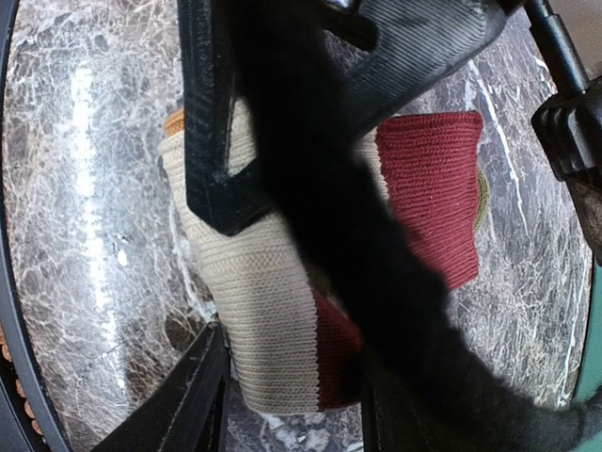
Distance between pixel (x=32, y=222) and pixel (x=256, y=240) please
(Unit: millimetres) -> Around 75 mm.
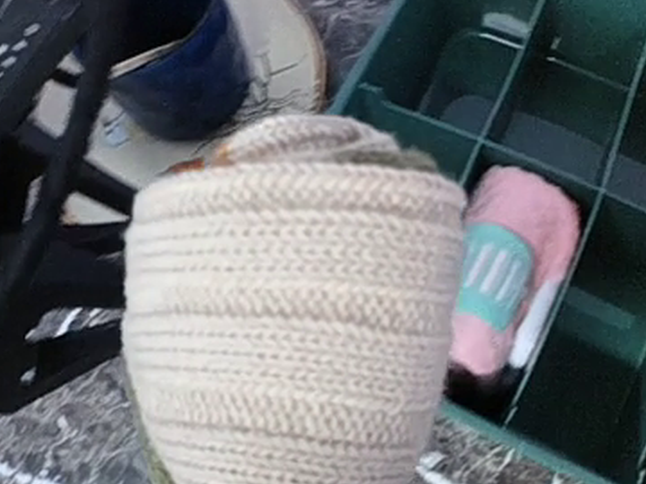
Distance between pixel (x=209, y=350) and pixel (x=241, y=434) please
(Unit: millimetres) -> Around 9 mm.
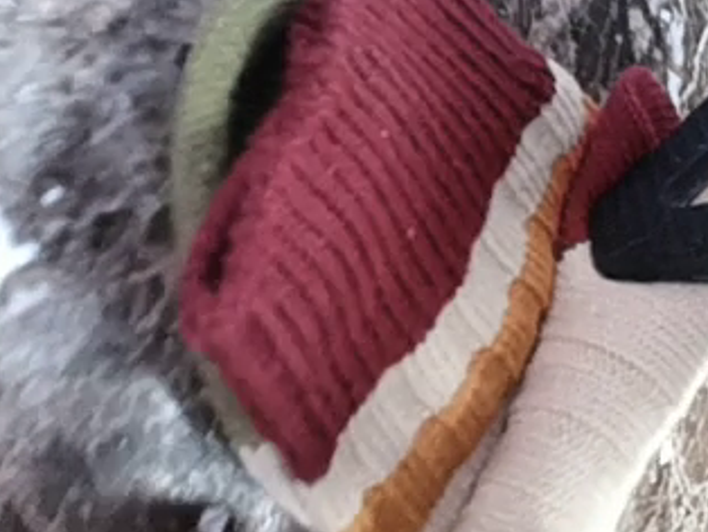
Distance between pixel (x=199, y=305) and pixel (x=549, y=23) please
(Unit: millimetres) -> Around 88 mm.
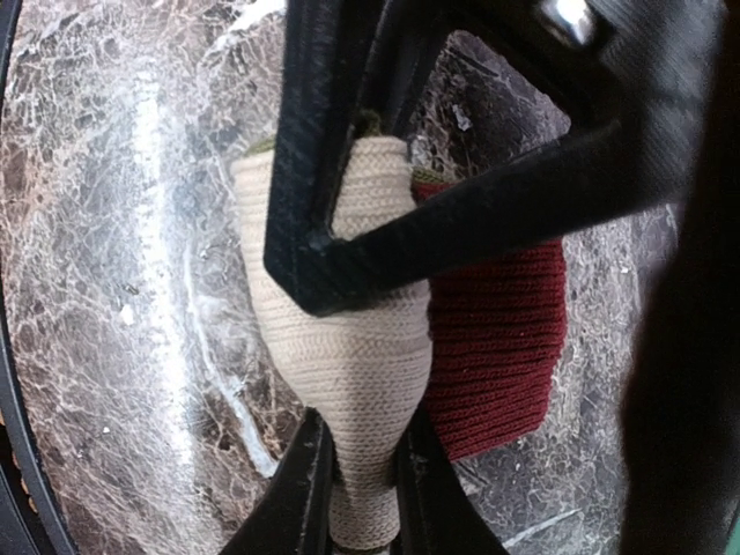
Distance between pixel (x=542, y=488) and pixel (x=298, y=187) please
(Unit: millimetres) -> Around 128 mm.
